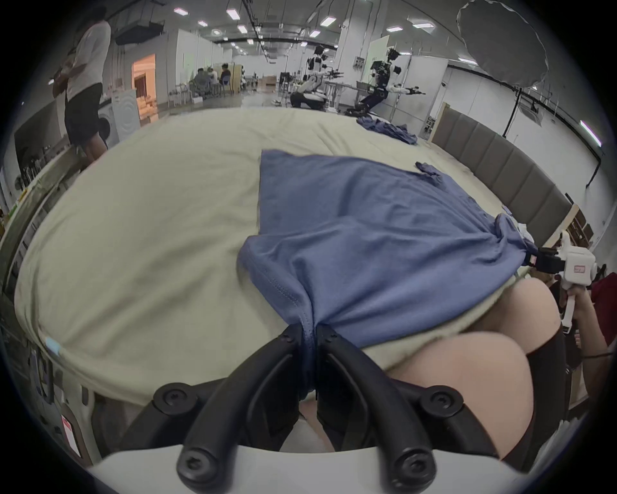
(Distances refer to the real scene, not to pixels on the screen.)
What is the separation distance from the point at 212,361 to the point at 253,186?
0.744 ft

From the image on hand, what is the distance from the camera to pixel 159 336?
0.105m

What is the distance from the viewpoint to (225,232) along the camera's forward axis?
18.7cm

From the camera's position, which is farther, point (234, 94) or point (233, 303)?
point (234, 94)

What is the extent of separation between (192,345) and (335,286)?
12.5 centimetres

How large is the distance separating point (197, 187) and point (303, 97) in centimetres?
411.4

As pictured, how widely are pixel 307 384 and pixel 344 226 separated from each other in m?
0.153

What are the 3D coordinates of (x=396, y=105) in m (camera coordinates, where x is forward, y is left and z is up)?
(2.565, -1.708, 2.754)

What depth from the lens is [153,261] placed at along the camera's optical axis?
0.478 feet

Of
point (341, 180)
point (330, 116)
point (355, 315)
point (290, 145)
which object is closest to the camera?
point (355, 315)

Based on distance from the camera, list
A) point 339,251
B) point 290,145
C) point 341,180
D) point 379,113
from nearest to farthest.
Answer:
point 339,251 < point 341,180 < point 290,145 < point 379,113

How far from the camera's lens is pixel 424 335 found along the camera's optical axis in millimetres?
141

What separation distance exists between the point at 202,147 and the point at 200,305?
0.386 m

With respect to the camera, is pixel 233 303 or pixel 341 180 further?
pixel 341 180

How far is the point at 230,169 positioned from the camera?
0.275 metres

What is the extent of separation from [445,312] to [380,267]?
90 mm

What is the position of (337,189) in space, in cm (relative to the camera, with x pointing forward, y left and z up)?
(25.5, -4.3, 8.5)

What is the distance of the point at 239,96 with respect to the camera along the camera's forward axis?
162.26 inches

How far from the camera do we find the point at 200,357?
0.346 ft

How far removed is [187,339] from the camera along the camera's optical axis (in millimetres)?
111

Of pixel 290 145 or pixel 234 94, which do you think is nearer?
pixel 290 145

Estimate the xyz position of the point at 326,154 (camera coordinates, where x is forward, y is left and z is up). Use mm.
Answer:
(371, -39, 208)

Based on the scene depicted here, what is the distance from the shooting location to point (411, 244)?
7.57 inches
